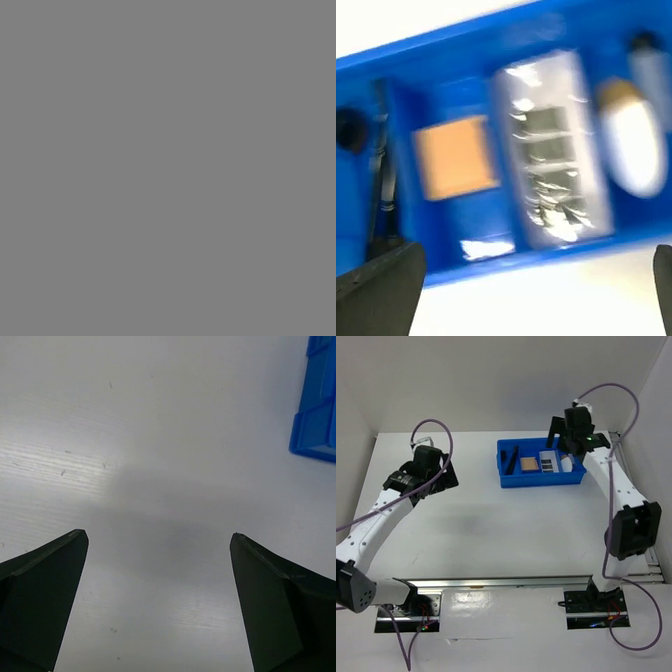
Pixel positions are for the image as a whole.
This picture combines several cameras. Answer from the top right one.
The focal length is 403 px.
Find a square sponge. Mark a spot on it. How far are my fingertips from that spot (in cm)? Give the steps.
Where the fingertips would meet: at (537, 253), depth ≈ 14.9 cm
Square sponge: at (455, 157), depth ≈ 36.0 cm
Forward = object depth − fingertip depth = 36.0 − 14.9 = 21.1 cm
Right of the fingertips ≈ -8.3 cm
Down from the fingertips ≈ -5.9 cm
Distance = √(forward² + right² + down²) = √(21.1² + (-8.3)² + (-5.9)²) = 23.4 cm
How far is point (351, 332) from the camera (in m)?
0.097
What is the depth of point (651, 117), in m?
0.316
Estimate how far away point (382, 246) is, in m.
0.379
